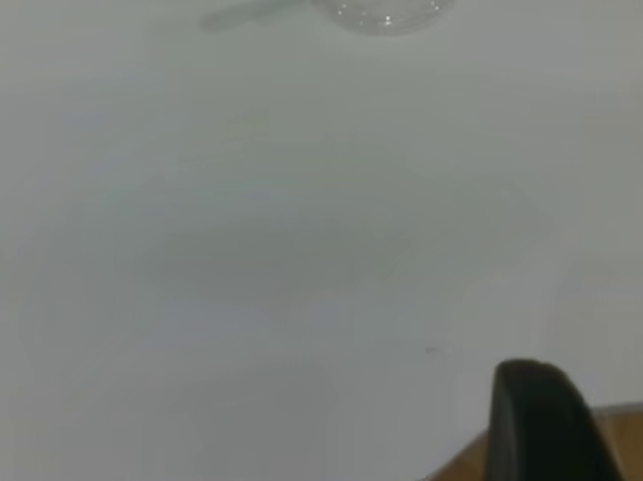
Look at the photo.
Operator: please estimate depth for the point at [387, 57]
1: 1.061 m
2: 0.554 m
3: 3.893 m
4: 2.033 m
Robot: 2
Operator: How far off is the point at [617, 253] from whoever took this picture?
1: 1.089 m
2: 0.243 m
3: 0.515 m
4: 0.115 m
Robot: 3
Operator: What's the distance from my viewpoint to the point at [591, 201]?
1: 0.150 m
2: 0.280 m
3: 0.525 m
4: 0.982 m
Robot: 3
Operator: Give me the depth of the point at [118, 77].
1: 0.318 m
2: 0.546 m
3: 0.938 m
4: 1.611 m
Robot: 2
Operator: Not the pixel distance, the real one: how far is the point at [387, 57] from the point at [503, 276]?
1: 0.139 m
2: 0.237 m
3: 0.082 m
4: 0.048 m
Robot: 1
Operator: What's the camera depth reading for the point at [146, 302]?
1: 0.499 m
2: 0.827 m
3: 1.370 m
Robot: 1
